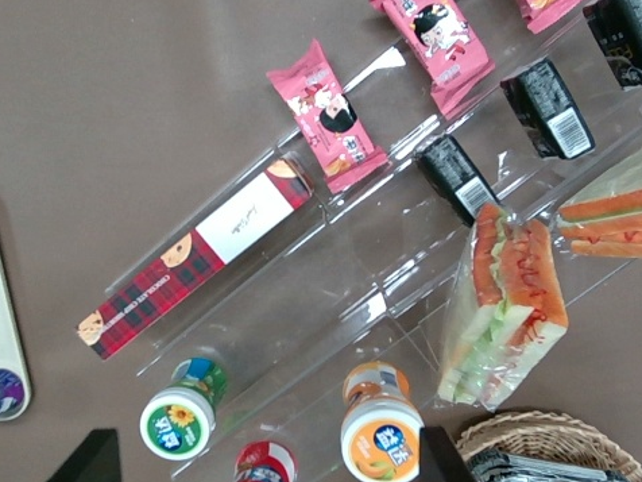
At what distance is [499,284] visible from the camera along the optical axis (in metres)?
0.30

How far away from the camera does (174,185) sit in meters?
0.54

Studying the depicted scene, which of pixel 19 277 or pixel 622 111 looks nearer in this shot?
pixel 622 111

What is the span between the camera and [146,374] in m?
0.57

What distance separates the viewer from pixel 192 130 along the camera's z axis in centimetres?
52.6

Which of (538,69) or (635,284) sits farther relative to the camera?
(635,284)

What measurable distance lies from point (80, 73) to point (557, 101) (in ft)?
1.45

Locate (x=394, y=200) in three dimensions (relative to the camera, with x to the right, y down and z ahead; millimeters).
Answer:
(74, -41, 529)

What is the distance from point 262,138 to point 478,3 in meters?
0.24

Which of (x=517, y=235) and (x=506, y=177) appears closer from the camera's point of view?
(x=517, y=235)

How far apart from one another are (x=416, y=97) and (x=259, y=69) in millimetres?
156

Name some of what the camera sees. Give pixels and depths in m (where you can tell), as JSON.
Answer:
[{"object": "foil tray", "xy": [549, 479], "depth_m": 0.493}, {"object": "woven wicker basket", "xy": [564, 438], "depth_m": 0.533}, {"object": "sandwich", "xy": [505, 307], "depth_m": 0.283}, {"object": "transparent acrylic stepped stand", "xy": [389, 301]}]

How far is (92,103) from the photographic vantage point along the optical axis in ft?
1.72

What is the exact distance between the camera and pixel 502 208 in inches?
14.61

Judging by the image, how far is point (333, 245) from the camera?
0.54 metres

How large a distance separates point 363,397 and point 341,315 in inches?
7.79

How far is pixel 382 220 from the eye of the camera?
1.747 ft

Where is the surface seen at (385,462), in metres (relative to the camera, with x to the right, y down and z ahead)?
(0.040, 0.140, 0.326)
